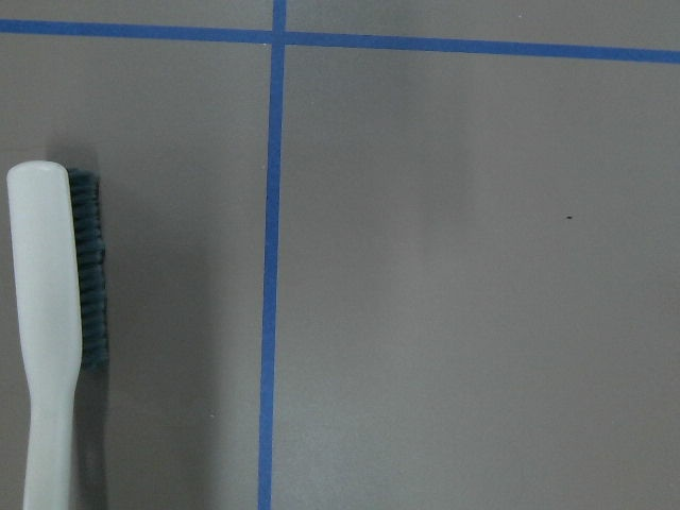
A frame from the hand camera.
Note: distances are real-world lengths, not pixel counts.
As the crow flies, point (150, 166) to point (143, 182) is 1.3 cm.
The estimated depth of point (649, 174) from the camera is 38.6 cm.
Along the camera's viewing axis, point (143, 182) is 36.8 cm out.
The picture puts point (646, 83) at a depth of 38.7 cm.
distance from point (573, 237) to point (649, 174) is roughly 8.0 cm
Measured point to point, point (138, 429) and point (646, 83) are 47.5 cm apart.
